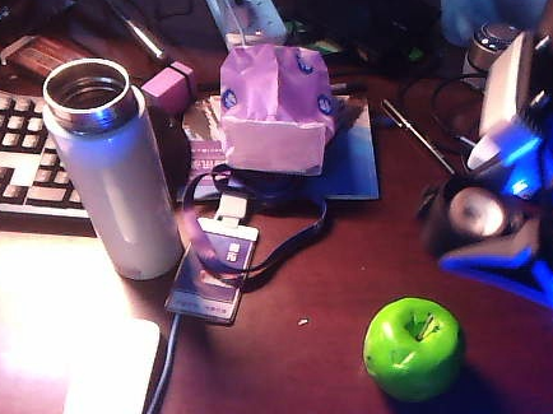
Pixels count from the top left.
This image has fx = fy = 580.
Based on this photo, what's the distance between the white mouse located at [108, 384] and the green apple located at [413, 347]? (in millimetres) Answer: 244
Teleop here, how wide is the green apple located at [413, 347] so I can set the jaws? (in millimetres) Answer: 79
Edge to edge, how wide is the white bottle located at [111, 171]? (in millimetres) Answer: 68
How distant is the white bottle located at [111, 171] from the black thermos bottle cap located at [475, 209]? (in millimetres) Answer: 262
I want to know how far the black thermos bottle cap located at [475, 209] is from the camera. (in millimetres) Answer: 392
